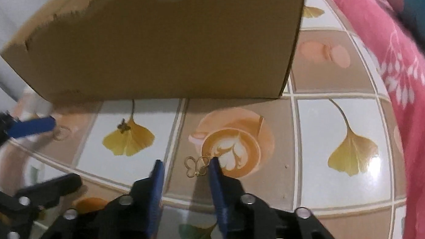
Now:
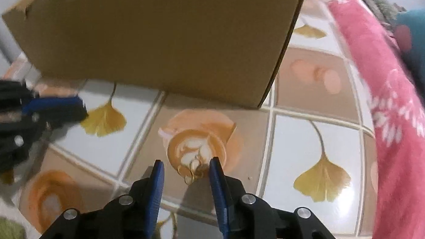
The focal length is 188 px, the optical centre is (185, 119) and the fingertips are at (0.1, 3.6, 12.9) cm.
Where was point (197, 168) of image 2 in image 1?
[234, 168]
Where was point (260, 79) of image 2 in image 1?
[277, 69]
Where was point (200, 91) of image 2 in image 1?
[221, 91]
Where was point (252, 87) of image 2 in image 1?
[270, 78]
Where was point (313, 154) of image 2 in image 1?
[339, 130]
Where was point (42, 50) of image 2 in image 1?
[49, 80]
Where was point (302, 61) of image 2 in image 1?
[308, 42]
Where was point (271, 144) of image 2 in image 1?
[299, 129]
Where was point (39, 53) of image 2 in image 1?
[46, 84]
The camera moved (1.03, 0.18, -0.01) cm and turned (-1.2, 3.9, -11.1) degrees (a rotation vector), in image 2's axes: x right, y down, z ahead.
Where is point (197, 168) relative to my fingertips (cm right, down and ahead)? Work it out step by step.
Same point in image 1: (234, 168)
Lens distortion: too large to triangulate
Estimated depth ≈ 12.2 cm
Right of the camera = (x − centre x) × depth ÷ focal length = (197 − 185) × 12.2 ÷ 188 = 0.8 cm
Down from the camera = (y − centre y) × depth ÷ focal length = (168 − 119) × 12.2 ÷ 188 = 3.2 cm
From the fingertips = (right, down, depth) − fingertips = (0.8, 3.2, 12.2) − (0.1, 3.6, 12.9) = (0.7, -0.4, -0.7) cm
Would the fingertips close on that exact spot? yes
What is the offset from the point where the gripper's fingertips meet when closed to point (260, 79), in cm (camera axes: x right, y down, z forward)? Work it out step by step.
Same point in image 1: (277, 69)
Lens distortion: too large to triangulate
Estimated depth ≈ 11.4 cm
Right of the camera ≈ 4.9 cm
Down from the camera ≈ -2.6 cm
From the fingertips = (right, down, depth) − fingertips = (4.9, -2.6, 11.4) − (0.1, 3.6, 12.9) = (4.8, -6.2, -1.5) cm
Would the fingertips close on that exact spot? no
